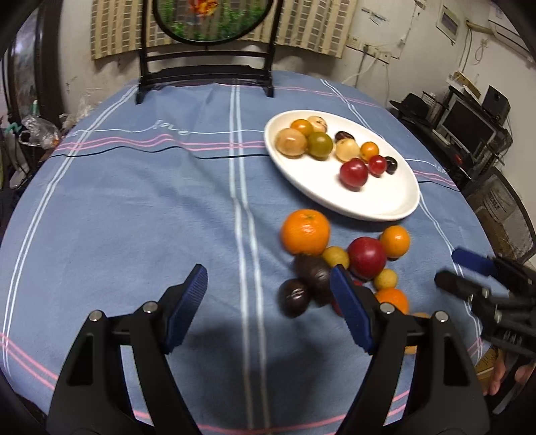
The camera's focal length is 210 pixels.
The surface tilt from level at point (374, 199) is 2°.
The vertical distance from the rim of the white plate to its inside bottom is 2.9 centimetres.
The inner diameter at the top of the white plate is 24.4 centimetres.
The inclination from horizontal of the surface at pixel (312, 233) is 26°.
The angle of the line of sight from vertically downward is 39°.
